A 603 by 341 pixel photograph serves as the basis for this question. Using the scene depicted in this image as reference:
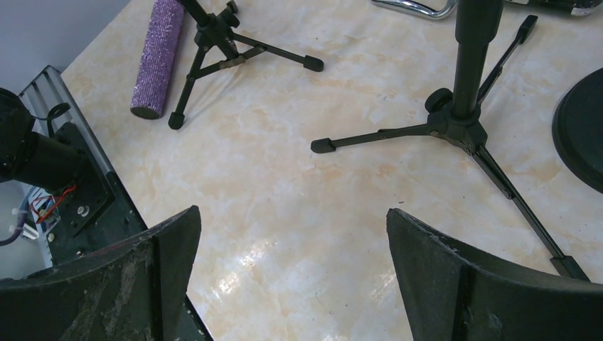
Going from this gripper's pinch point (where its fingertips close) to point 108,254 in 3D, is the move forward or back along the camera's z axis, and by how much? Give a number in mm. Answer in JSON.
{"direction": "back", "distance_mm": 60}

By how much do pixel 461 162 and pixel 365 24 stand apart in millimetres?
186

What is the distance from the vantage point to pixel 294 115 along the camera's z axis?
32.3cm

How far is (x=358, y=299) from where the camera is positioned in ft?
0.77

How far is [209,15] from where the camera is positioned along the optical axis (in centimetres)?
31.9

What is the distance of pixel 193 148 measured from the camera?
14.14 inches

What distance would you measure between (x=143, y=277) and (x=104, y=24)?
27.31 inches

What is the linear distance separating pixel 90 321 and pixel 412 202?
8.80 inches

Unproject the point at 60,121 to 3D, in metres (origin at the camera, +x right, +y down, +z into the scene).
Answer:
(-0.392, -0.084, 0.493)

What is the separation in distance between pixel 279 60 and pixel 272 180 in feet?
0.50

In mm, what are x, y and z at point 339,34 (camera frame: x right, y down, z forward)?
(42, -154, 341)

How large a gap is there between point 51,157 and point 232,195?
24.5cm

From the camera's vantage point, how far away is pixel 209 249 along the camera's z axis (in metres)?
0.30

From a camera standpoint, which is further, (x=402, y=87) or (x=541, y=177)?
(x=402, y=87)

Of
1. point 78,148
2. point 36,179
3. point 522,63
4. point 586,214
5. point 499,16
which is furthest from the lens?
point 78,148

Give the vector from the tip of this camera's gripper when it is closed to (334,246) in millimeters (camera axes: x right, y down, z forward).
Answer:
(31, 41, 106)

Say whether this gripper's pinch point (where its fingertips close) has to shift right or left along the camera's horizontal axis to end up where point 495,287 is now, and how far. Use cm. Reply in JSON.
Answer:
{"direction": "right", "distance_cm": 4.8}

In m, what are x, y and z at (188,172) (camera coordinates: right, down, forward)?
(-0.128, -0.001, 0.348)

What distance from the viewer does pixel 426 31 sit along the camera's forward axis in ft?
0.98

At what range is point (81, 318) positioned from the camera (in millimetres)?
66

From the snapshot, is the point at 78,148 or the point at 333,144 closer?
the point at 333,144

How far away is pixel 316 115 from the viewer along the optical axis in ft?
1.02

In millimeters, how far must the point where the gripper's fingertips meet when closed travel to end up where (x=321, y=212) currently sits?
125

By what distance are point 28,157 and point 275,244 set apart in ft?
1.03

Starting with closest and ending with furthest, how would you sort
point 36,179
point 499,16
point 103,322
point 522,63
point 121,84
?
point 103,322, point 499,16, point 522,63, point 36,179, point 121,84

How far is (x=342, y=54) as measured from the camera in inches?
12.96
